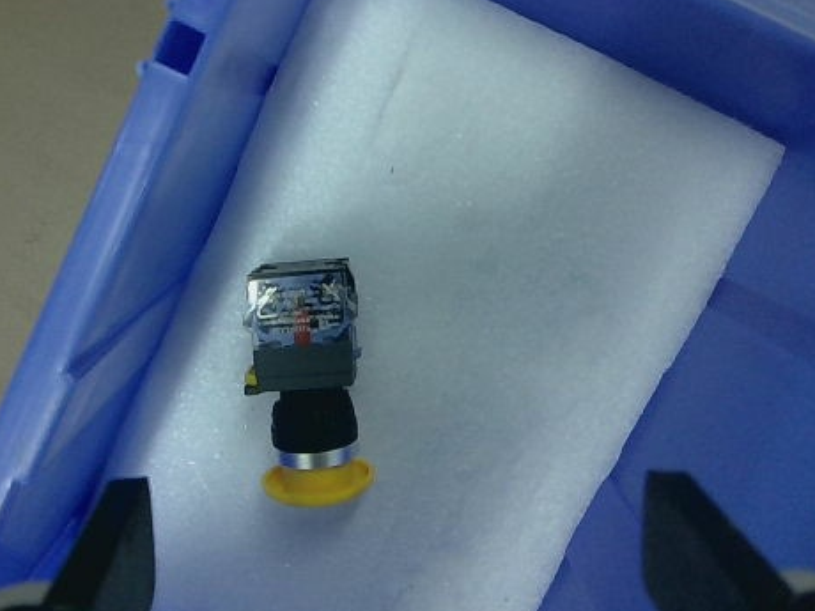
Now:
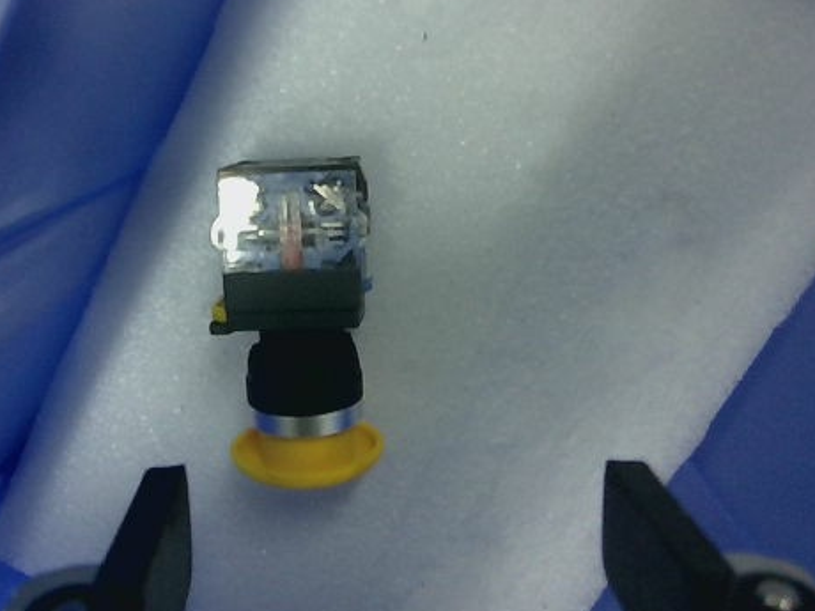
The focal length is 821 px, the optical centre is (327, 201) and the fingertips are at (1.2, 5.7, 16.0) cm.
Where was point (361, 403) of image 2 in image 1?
[357, 442]
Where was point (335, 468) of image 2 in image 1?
[339, 491]
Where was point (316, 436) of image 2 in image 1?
[324, 467]
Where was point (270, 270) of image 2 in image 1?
[287, 345]
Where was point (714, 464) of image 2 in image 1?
[627, 481]
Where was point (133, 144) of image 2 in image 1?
[183, 257]
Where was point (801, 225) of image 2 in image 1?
[676, 295]
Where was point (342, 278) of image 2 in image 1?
[340, 350]
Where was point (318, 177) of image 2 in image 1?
[319, 278]
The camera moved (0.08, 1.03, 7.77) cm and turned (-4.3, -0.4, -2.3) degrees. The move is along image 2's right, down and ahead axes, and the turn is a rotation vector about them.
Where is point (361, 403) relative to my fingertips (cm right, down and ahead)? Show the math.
Match in image 1: (357, 442)
Lens distortion: small
Without the rotation = (357, 442) rotated by (4.3, 0.4, 2.3) degrees = (354, 378)
Shift in y = 378 - 403 = -25 px
Pixels from centre = 378 - 201 = 177 px
Depth = (focal length * move down - pixels from centre * move ahead) / shift = (821 * 1.03 - 177 * 7.77) / (-25) = (845.63 - 1375.29) / (-25) = -529.66 / (-25) = 21.2 cm
Right of the camera = (x - centre x) * depth / focal length = (361 - 327) * 21.2 / 821 = 0.9 cm
Down from the camera = (y - centre y) * depth / focal length = (403 - 201) * 21.2 / 821 = 5.2 cm
Offset = (right, down, depth) - fingertips = (0.9, 5.2, 21.2) - (1.2, 5.7, 16.0) = (-0.3, -0.5, 5.2) cm
Between the fingers? no
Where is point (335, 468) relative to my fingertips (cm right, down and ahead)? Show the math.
Match in image 1: (339, 491)
Lens distortion: small
Without the rotation = (339, 491) rotated by (4.3, 0.4, 2.3) degrees = (334, 424)
Shift in y = 424 - 468 = -44 px
Pixels from centre = 424 - 201 = 223 px
Depth = (focal length * move down - pixels from centre * move ahead) / shift = (821 * 1.03 - 223 * 7.77) / (-44) = (845.63 - 1732.71) / (-44) = -887.08 / (-44) = 20.2 cm
Right of the camera = (x - centre x) * depth / focal length = (335 - 327) * 20.2 / 821 = 0.2 cm
Down from the camera = (y - centre y) * depth / focal length = (468 - 201) * 20.2 / 821 = 6.6 cm
Offset = (right, down, depth) - fingertips = (0.2, 6.6, 20.2) - (1.2, 5.7, 16.0) = (-1.0, 0.9, 4.2) cm
Between the fingers? no
